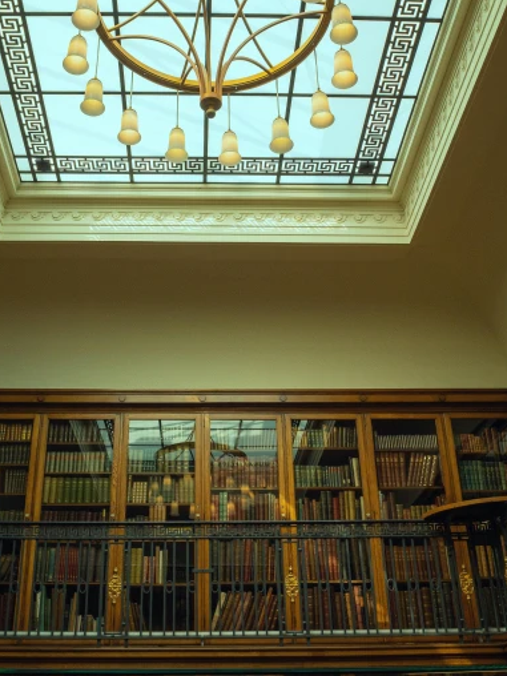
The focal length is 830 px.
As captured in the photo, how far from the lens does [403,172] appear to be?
283 inches

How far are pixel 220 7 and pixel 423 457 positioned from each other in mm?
4265

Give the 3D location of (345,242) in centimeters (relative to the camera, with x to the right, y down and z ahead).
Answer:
(82, -85, 745)

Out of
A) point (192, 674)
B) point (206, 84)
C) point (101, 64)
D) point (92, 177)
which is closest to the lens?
point (206, 84)

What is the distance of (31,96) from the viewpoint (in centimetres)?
642

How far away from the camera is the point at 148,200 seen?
7419mm

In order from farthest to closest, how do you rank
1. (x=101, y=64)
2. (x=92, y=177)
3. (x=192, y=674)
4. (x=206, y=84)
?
(x=92, y=177) → (x=101, y=64) → (x=192, y=674) → (x=206, y=84)

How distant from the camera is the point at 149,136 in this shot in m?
6.92

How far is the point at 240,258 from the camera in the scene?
25.4 ft

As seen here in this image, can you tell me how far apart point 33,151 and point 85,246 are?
3.16 ft

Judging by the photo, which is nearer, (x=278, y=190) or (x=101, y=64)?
(x=101, y=64)

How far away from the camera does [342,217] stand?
297 inches

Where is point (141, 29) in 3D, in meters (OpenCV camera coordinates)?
(-0.82, -2.26, 6.00)

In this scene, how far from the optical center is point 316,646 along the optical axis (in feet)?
18.6

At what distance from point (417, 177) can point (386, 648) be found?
12.3 ft

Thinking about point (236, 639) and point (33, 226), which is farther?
point (33, 226)

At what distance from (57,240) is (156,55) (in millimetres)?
1983

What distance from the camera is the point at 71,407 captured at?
25.2 feet

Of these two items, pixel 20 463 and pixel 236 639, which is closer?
pixel 236 639

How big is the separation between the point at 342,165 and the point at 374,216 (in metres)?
0.58

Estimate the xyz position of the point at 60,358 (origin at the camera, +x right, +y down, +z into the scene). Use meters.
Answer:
(-1.83, 0.20, 7.85)

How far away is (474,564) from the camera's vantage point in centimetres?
572

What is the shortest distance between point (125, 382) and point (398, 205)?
299 cm
